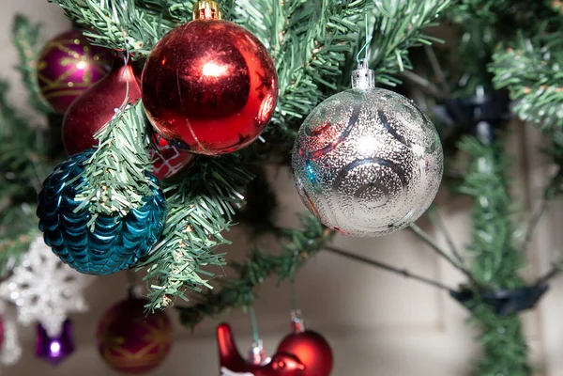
The dark red ornament at (209, 86) width? Report lengths in centimetres. Answer: 6.2 centimeters
Does the blue pinecone ornament at (107, 230) measure less than 14 centimeters from side to side? True or false? Answer: true
Let me know whether the silver christmas bauble at (367, 161) exceeds 10 centimeters in width. True or false? Answer: false
The dark red ornament at (209, 86) or the small red patterned ornament at (69, 68): which one is farther away from the camera? Answer: the small red patterned ornament
